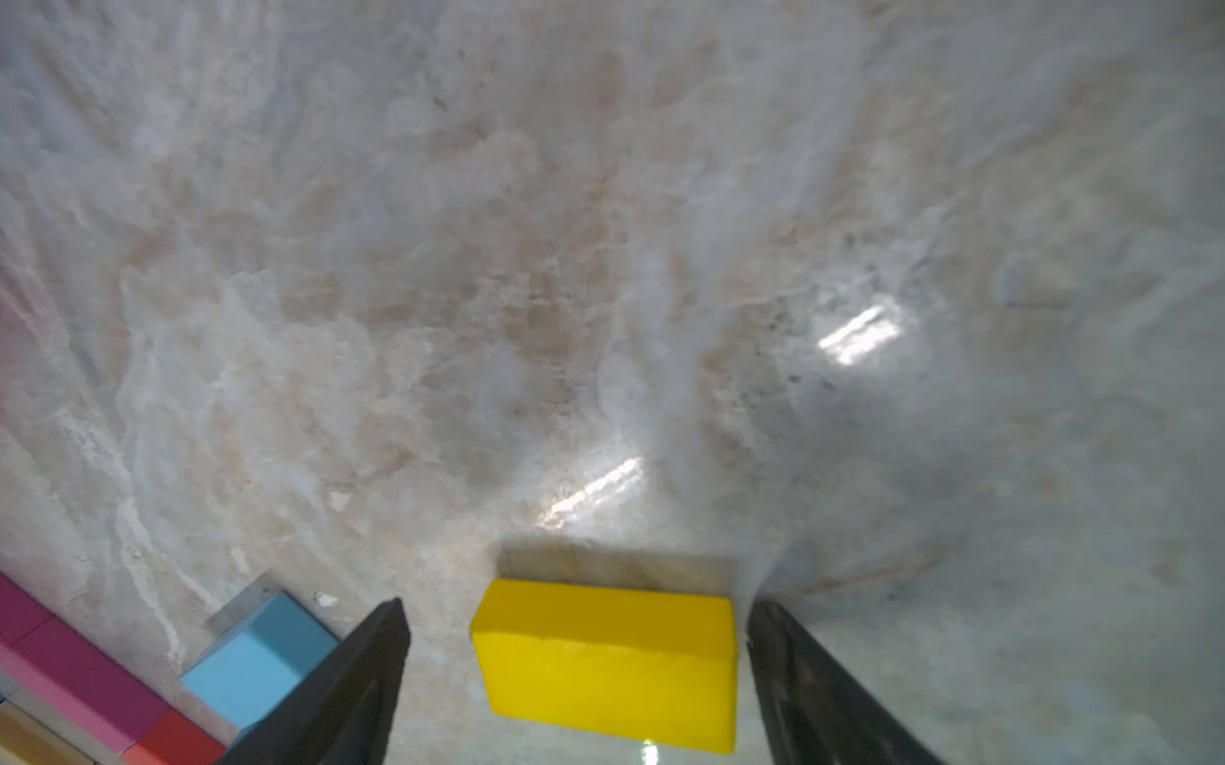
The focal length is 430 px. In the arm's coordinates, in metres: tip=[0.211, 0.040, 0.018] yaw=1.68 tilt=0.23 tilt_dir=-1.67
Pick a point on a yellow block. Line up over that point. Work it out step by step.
Yellow block: at (619, 662)
Spot straight below the gripper: (588, 627)
Gap right in the image ≈ 0.008 m
Gap up in the image ≈ -0.004 m
Image right, in the arm's axes = (cos(yaw), sin(yaw)) = (cos(1.68), sin(1.68)) = (-0.109, 0.994)
Image up, in the arm's axes = (-sin(yaw), cos(yaw)) = (-0.994, -0.109)
Move = gap right × image right + gap up × image up = 0.008 × (-0.109, 0.994) + (-0.004) × (-0.994, -0.109) = (0.003, 0.008) m
Goal = tip + move = (0.211, 0.040) + (0.003, 0.008) = (0.214, 0.048) m
Distance to move = √(0.003² + 0.008²) = 0.009 m
Lined up before the move (within 0.02 m)? 0.009 < 0.02, so yes
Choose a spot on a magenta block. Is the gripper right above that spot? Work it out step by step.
Magenta block: at (91, 689)
Spot straight below the gripper: (588, 627)
Gap right in the image ≈ -0.214 m
Gap up in the image ≈ -0.100 m
Image right, in the arm's axes = (cos(yaw), sin(yaw)) = (cos(1.68), sin(1.68)) = (-0.109, 0.994)
Image up, in the arm's axes = (-sin(yaw), cos(yaw)) = (-0.994, -0.109)
Move = gap right × image right + gap up × image up = -0.214 × (-0.109, 0.994) + (-0.100) × (-0.994, -0.109) = (0.123, -0.202) m
Goal = tip + move = (0.211, 0.040) + (0.123, -0.202) = (0.334, -0.162) m
Distance to move = √(0.123² + (-0.202)²) = 0.237 m
Lined up (within 0.02 m)? 0.237 ≥ 0.02, so no
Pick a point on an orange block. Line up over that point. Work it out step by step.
Orange block: at (189, 742)
Spot straight below the gripper: (588, 627)
Gap right in the image ≈ -0.186 m
Gap up in the image ≈ -0.135 m
Image right, in the arm's axes = (cos(yaw), sin(yaw)) = (cos(1.68), sin(1.68)) = (-0.109, 0.994)
Image up, in the arm's axes = (-sin(yaw), cos(yaw)) = (-0.994, -0.109)
Move = gap right × image right + gap up × image up = -0.186 × (-0.109, 0.994) + (-0.135) × (-0.994, -0.109) = (0.154, -0.170) m
Goal = tip + move = (0.211, 0.040) + (0.154, -0.170) = (0.365, -0.130) m
Distance to move = √(0.154² + (-0.170)²) = 0.229 m
Lined up before the move (within 0.02 m)? 0.229 ≥ 0.02, so no
